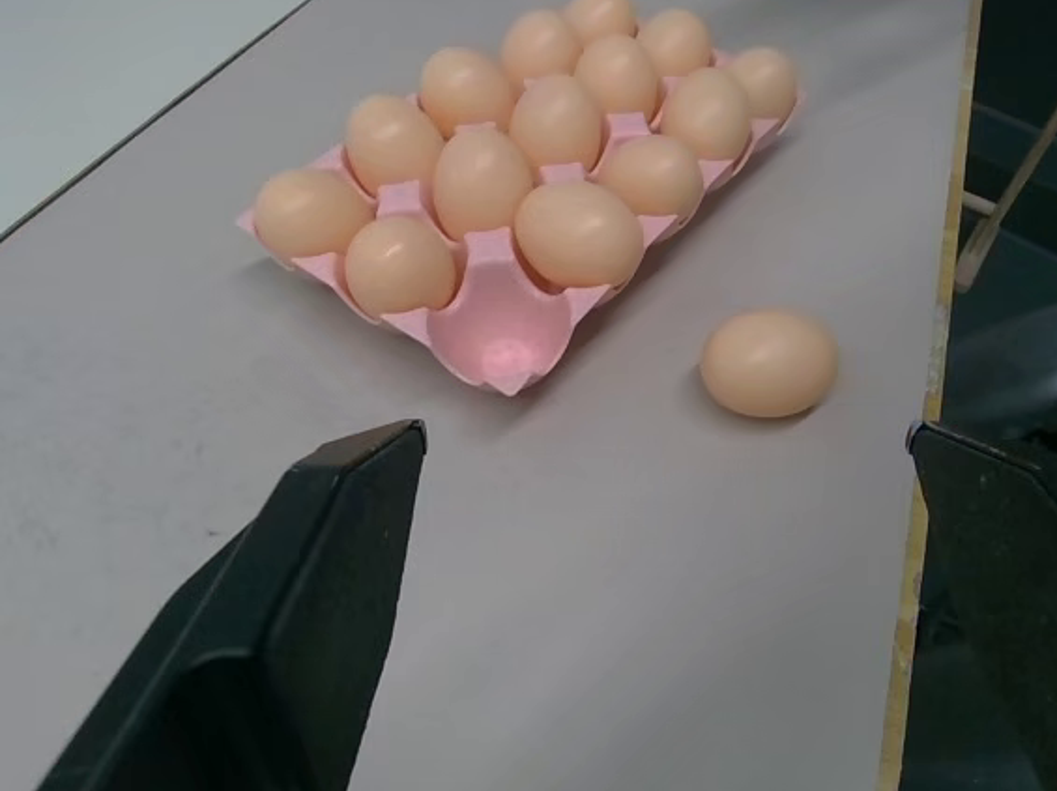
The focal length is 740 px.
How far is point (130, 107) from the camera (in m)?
0.354
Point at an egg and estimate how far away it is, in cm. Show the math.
Pixel: (771, 363)
Endpoints: (700, 364), (837, 364)
Size in the image = 837 - 700 = 137 px
Real size ≈ 4.6 cm
Depth = focal length × real size / size in the image = 740 × 4.6 / 137 = 24.8 cm
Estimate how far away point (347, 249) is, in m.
0.271
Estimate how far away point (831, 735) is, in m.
0.205
